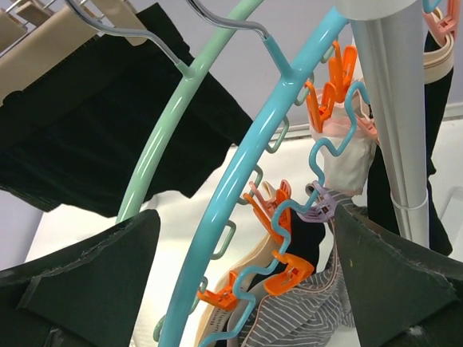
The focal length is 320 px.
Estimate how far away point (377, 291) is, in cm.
9.7
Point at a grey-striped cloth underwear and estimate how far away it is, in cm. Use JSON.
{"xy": [291, 325], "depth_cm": 31.5}
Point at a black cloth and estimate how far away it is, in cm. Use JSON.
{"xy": [75, 131], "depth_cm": 34.1}
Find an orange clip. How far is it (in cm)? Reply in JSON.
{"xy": [300, 269], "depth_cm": 25.5}
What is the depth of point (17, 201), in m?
0.877
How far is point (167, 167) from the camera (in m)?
0.419
